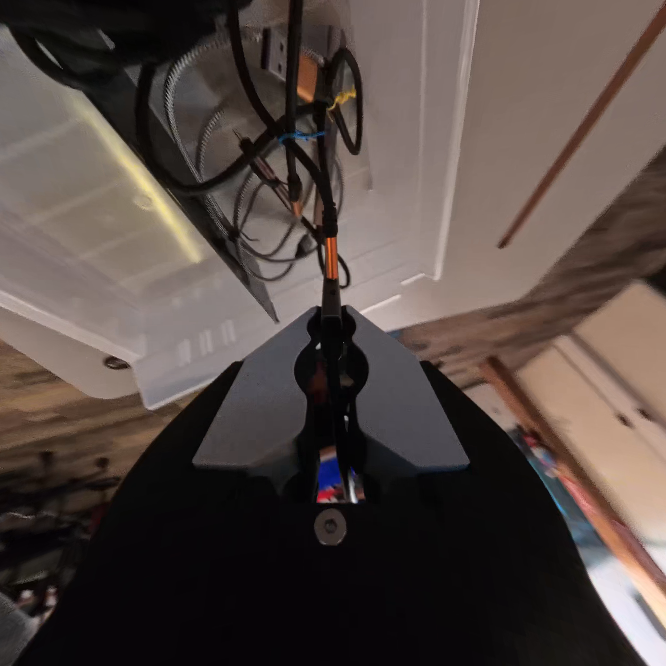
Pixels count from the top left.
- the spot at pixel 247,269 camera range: 25.9 cm.
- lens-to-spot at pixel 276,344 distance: 10.5 cm.
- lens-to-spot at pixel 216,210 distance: 21.9 cm.
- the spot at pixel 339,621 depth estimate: 4.0 cm.
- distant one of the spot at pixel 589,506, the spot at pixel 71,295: The spot at pixel 589,506.
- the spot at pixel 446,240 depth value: 35.9 cm.
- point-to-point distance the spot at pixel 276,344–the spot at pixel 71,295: 24.6 cm.
